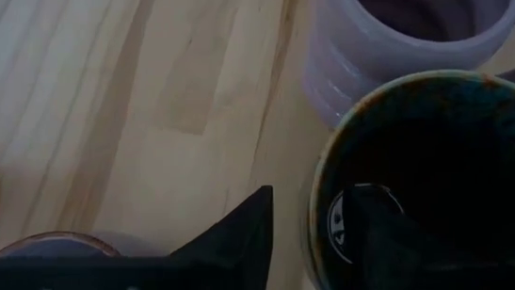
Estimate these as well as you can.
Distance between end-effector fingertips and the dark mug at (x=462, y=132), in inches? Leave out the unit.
2.9

